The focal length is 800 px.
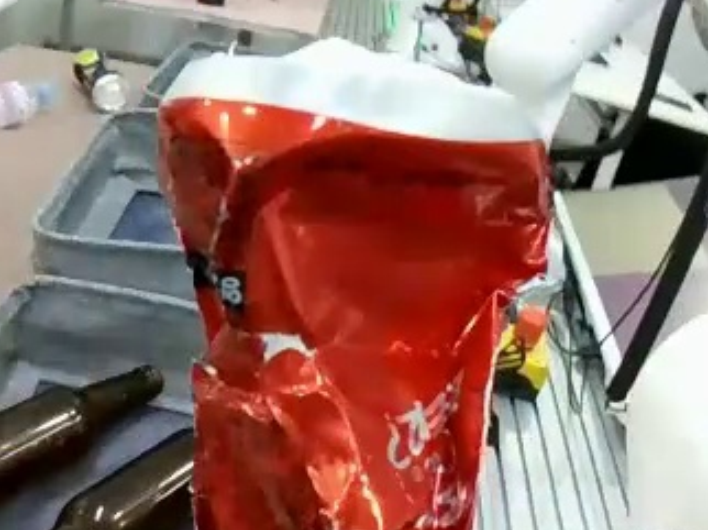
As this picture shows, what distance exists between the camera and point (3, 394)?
0.562 m

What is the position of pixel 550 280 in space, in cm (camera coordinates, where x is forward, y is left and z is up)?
(112.2, -28.3, -2.0)

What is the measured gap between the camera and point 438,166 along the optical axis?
99 mm

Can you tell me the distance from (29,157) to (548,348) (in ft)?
2.302

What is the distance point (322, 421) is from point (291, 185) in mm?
29

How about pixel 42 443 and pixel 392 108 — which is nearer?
pixel 392 108

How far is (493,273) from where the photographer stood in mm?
103

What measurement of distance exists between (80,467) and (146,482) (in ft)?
0.261

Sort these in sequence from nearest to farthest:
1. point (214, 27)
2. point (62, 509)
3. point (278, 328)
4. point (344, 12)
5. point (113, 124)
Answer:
point (278, 328) → point (62, 509) → point (113, 124) → point (214, 27) → point (344, 12)

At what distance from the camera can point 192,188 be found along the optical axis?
0.324 ft

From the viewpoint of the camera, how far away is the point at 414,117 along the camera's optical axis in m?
0.100

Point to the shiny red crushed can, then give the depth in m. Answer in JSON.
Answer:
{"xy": [352, 429], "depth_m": 0.095}

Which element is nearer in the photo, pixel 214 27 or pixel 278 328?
pixel 278 328

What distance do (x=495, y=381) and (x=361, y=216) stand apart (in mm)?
864

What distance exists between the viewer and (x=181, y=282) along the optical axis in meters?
0.640

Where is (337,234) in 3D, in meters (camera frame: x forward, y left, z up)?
(0.097, 0.002, 0.004)

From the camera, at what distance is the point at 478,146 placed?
0.100 metres

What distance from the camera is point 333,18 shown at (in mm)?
2522
